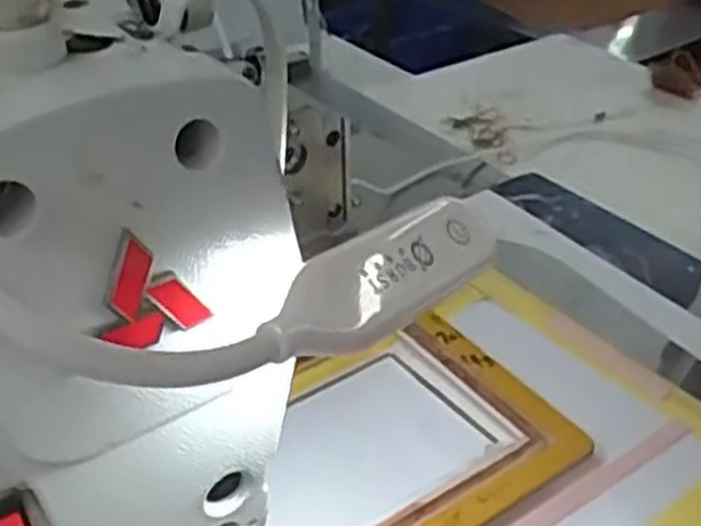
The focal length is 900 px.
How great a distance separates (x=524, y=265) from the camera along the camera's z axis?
604 millimetres

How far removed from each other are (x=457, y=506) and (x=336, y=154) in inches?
9.43

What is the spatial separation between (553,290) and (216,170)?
381mm

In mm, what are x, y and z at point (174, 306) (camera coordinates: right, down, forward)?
(-48, 12, 246)

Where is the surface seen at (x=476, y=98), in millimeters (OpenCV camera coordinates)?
(122, -157, 879)

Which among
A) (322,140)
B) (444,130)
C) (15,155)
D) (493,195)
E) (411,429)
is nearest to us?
(15,155)

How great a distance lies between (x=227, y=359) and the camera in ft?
0.705

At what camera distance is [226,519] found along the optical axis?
31.6 centimetres

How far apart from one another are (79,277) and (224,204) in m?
0.045

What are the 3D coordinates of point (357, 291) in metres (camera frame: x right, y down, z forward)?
(0.002, 0.008, 0.249)

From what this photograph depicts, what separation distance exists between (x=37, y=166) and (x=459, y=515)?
0.885 ft

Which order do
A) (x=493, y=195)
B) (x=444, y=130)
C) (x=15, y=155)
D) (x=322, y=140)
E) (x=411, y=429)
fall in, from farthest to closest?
(x=444, y=130) > (x=493, y=195) > (x=322, y=140) > (x=411, y=429) > (x=15, y=155)

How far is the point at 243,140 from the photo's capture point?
0.243 metres

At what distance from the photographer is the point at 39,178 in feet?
0.701

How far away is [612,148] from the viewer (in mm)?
800

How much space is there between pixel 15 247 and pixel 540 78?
0.782m

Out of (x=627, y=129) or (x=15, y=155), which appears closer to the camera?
(x=15, y=155)

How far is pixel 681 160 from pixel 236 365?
66.2 cm

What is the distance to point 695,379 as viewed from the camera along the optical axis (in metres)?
0.503

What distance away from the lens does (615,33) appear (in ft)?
7.174

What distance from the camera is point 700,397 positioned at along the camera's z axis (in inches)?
19.32

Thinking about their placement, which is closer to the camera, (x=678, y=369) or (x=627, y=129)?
(x=678, y=369)

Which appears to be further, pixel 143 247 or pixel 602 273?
pixel 602 273
